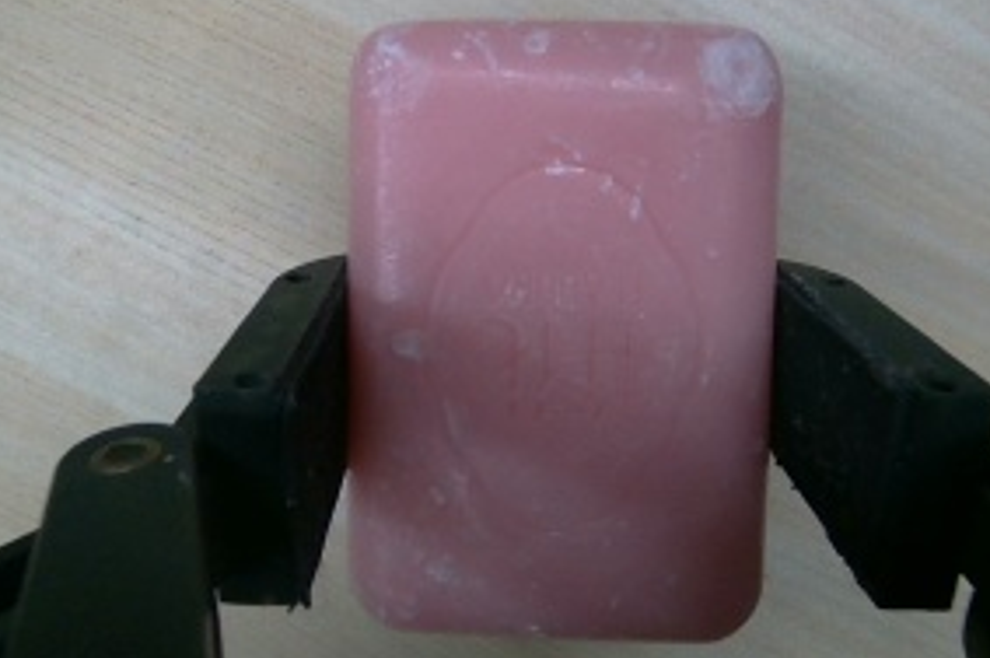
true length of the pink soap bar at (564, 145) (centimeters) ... 7
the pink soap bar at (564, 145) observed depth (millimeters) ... 83
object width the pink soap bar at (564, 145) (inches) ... 2
